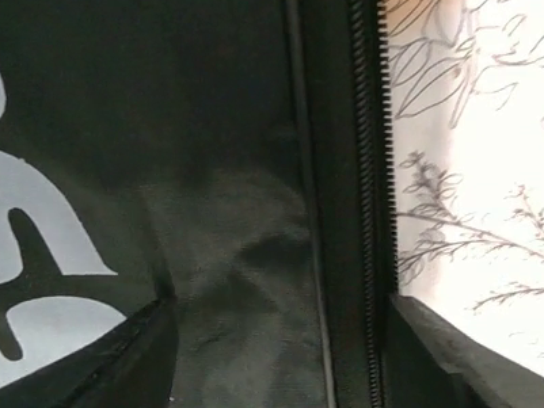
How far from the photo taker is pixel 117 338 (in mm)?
109

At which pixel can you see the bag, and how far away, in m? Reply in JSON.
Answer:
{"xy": [124, 67], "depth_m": 0.119}

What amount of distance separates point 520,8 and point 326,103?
0.044 metres

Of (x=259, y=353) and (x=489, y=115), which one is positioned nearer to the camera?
(x=489, y=115)

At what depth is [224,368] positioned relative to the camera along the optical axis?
15.4 centimetres

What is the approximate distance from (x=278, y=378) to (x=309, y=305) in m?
0.026

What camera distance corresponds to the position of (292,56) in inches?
4.58

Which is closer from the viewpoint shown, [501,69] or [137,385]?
[137,385]

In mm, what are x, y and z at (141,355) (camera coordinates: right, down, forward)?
(-23, 27, 104)

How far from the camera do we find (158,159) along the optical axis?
0.420 ft

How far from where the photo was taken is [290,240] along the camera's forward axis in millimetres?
135

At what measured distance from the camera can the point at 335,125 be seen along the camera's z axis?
0.403 feet

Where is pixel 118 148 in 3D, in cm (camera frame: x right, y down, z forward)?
(-3.3, -1.2, 12.7)

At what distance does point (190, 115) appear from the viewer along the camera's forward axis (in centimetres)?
12.3

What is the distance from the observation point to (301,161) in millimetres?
126

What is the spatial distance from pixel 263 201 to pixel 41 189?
0.165 ft

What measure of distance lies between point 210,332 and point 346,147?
2.36 inches

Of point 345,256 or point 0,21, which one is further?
point 345,256
